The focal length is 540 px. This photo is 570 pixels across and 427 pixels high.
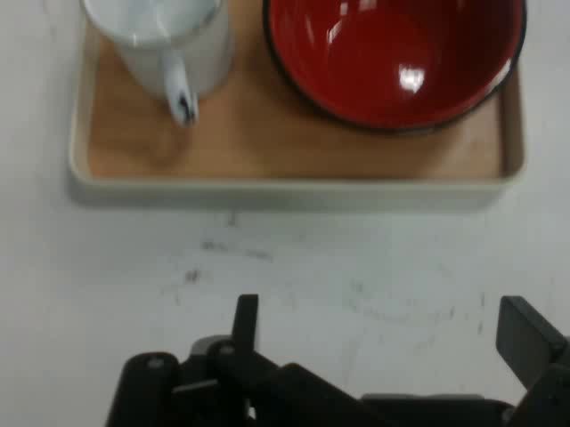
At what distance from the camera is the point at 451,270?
1.195 feet

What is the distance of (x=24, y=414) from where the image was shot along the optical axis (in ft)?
1.17

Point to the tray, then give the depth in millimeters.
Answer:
(293, 164), 383 millimeters

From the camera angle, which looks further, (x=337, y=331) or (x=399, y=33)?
(x=399, y=33)

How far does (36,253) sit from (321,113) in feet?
0.72

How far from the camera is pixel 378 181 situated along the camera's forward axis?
0.38m

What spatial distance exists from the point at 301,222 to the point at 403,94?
0.12 meters

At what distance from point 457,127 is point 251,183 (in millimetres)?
151

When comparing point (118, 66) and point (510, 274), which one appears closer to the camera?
point (510, 274)

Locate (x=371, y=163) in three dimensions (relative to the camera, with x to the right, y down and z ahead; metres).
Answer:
(0.061, -0.035, 0.381)

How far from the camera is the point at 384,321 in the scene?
0.36 m

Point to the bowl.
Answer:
[392,58]

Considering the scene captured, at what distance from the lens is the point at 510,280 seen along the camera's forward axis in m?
0.36

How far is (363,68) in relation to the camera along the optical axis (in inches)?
15.45

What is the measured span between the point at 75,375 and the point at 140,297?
0.07 m

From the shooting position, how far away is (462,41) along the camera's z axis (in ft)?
1.25

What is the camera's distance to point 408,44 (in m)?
0.40

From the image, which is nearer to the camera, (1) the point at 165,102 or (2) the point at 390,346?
(2) the point at 390,346

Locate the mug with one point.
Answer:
(160, 40)

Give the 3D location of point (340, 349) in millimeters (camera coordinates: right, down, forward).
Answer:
(36, 90, 356)
